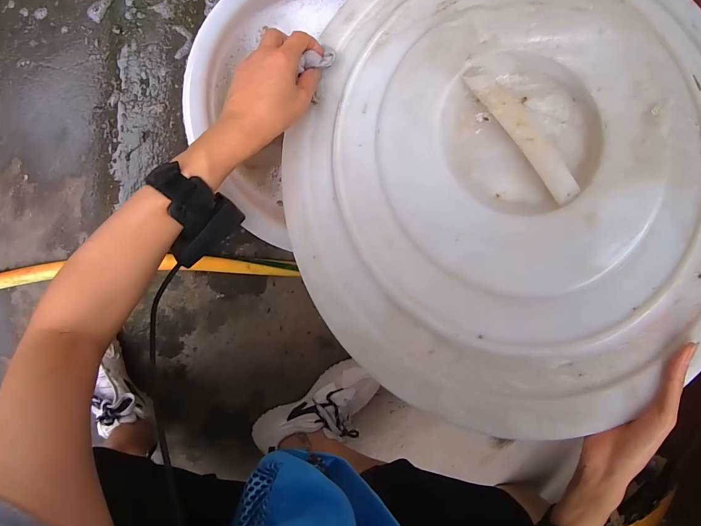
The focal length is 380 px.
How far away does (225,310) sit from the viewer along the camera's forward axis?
0.531 metres

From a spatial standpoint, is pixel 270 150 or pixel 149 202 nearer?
pixel 149 202

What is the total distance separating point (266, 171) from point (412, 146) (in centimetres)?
19.5

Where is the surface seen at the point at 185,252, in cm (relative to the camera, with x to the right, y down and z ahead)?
(-14.0, -0.8, 30.4)

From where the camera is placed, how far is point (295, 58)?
307mm

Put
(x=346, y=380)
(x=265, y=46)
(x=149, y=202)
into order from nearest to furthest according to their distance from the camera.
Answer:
1. (x=149, y=202)
2. (x=265, y=46)
3. (x=346, y=380)

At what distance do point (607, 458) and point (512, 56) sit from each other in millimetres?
336

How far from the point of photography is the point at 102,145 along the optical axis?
15.19 inches

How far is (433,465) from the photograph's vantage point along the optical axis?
908 mm

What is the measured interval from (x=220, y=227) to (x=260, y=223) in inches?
2.98

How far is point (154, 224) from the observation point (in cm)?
24.3

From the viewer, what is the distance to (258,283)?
0.539 metres

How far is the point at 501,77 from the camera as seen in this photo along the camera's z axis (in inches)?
11.51

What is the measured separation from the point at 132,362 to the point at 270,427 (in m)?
0.246

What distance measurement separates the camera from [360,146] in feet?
1.157

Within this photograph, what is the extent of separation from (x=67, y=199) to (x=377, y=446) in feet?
2.466

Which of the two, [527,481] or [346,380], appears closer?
[346,380]

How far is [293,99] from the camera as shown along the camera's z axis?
1.013 feet

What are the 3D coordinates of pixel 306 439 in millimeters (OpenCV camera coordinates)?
(-60, 270, 536)

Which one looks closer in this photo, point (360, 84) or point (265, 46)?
point (265, 46)

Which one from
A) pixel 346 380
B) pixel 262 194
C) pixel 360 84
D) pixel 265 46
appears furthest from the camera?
pixel 346 380

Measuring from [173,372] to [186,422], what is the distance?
0.112m

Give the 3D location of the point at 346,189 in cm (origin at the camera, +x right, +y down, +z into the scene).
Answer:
(-0.3, -7.0, 36.1)
